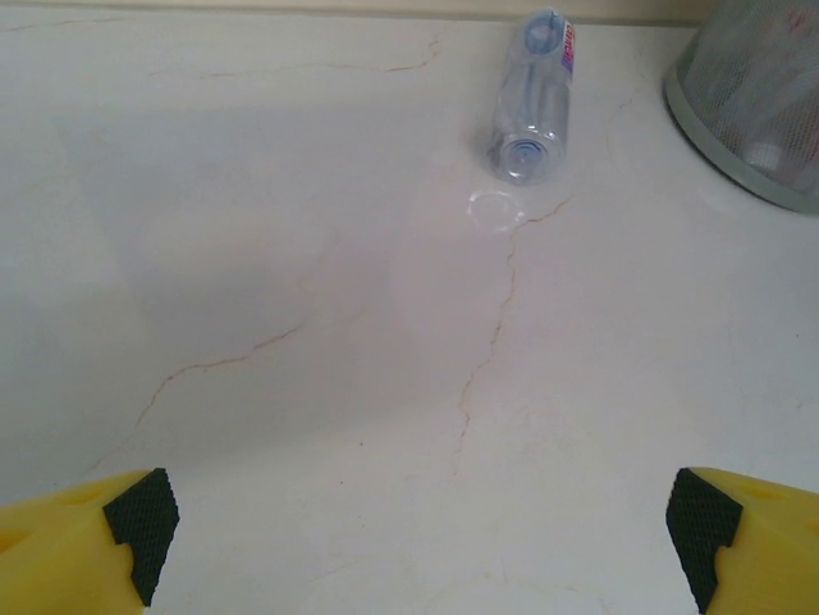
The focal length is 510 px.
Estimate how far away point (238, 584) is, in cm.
21.7
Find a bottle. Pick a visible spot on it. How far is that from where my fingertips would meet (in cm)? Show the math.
Where the fingertips would meet: pixel (418, 494), depth ~ 9.4 cm
Bottle: pixel (530, 124), depth ~ 33.6 cm
Forward = object depth - fingertip depth = 33.6 - 9.4 = 24.2 cm
Right of the fingertips ~ 7.9 cm
Down from the fingertips ~ -15.7 cm
Total distance = sqrt(forward**2 + right**2 + down**2) = sqrt(24.2**2 + 7.9**2 + (-15.7)**2) = 29.9 cm
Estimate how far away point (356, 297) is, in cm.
29.8
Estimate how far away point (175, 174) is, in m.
0.31
